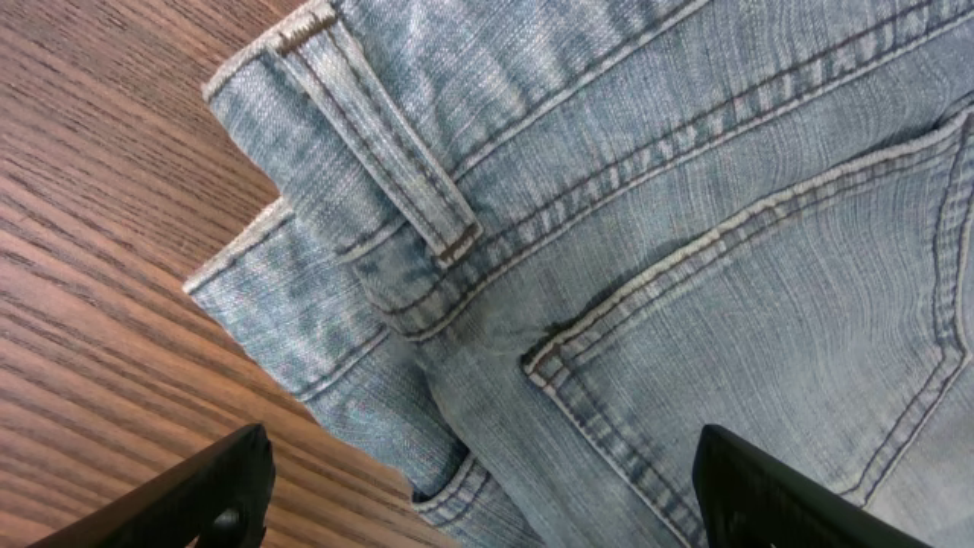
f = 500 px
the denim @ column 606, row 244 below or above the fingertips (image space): Above
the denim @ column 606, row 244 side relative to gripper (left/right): Right
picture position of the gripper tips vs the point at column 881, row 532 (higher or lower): Higher
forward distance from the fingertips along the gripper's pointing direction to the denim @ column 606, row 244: 40 mm
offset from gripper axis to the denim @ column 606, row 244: Right by 29 mm; up by 26 mm
